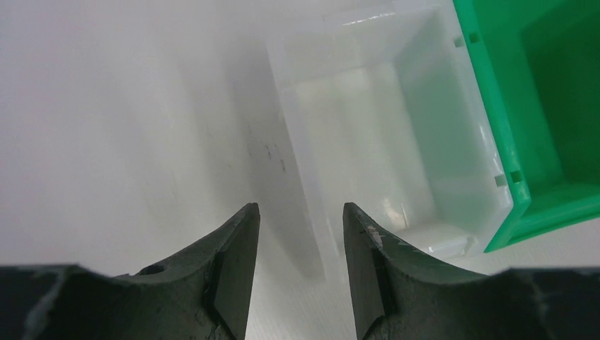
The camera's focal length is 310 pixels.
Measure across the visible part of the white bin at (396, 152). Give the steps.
Real size ~ 12.5 cm
Opposite edges: (297, 161), (485, 113)
Size in pixels = sqrt((485 - 297)**2 + (161 - 113)**2) = 194 px
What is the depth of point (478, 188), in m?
0.199
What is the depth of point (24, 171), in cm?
24.0
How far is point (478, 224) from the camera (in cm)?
20.5
